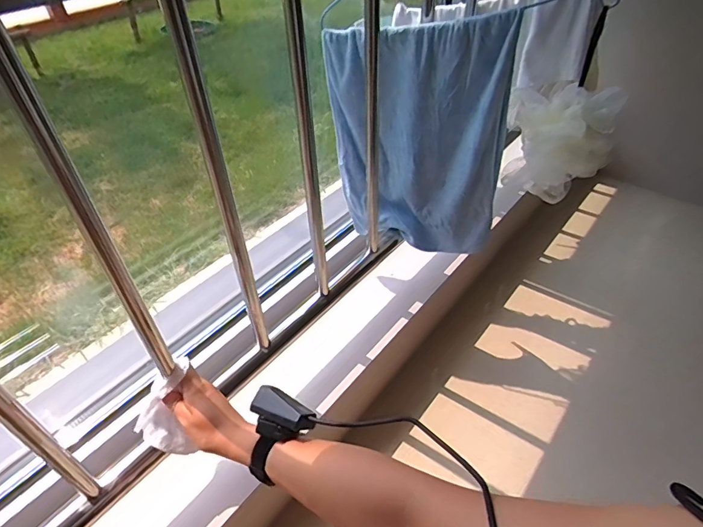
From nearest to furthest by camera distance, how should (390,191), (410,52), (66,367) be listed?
(410,52) → (390,191) → (66,367)

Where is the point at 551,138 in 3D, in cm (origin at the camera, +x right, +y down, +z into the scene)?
(27.0, -16.8, 60.9)

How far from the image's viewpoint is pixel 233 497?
0.600 metres

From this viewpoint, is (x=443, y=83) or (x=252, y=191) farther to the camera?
(x=252, y=191)

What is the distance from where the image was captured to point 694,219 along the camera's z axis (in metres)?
1.263

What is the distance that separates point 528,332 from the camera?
99.9 centimetres

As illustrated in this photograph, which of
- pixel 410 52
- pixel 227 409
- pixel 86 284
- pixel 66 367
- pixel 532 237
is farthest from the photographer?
pixel 86 284

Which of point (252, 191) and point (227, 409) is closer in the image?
point (227, 409)

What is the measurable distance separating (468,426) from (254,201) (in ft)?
6.543

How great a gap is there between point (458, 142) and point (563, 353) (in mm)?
536

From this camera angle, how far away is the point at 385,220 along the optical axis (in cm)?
80.1

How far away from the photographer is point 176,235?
2.442m

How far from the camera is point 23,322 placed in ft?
6.735

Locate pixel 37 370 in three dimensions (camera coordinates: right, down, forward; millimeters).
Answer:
(-1254, 428, 1799)

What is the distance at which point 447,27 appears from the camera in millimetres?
590

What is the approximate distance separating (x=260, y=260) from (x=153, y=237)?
133.1cm

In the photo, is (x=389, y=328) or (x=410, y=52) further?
(x=389, y=328)

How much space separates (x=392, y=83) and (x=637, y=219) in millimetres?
1016

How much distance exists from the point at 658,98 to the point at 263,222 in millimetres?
1989

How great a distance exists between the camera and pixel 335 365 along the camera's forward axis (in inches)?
29.52

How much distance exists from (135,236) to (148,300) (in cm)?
68.2

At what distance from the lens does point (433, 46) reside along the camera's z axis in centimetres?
61.1

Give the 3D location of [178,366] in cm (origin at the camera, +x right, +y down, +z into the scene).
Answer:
(-19.3, 11.5, 50.3)
